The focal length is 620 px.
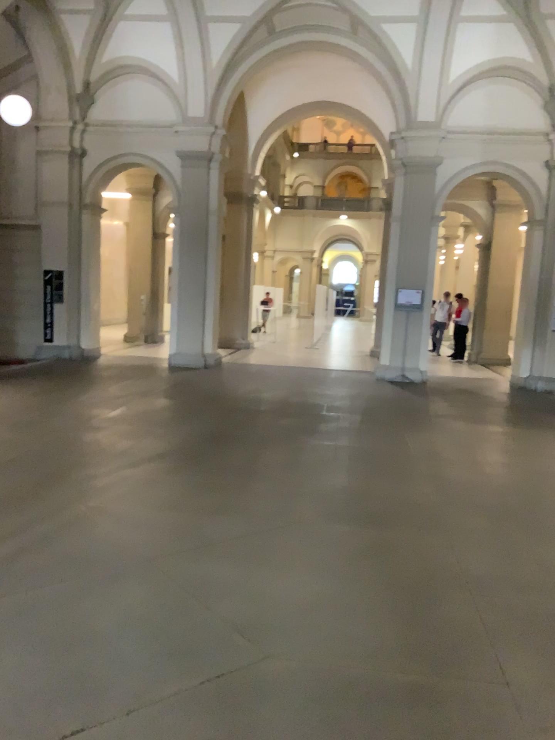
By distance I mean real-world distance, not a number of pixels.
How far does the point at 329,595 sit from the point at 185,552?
94 cm

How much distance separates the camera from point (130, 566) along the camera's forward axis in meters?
3.50

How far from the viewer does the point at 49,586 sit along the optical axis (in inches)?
127

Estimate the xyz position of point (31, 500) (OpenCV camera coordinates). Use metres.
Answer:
(-1.74, 0.98, 4.42)

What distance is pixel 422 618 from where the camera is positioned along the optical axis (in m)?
3.10

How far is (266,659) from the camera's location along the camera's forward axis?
8.85ft

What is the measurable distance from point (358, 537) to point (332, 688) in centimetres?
161

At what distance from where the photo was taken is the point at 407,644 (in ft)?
9.40

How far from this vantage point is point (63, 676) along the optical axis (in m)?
2.51

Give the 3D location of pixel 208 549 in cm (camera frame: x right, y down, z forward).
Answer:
(-42, 114, 379)

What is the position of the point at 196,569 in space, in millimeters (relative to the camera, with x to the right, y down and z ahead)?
(-451, 1173, 3512)

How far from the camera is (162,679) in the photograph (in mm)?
2525

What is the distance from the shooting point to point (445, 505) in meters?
4.79

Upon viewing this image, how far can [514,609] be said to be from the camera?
10.6 feet
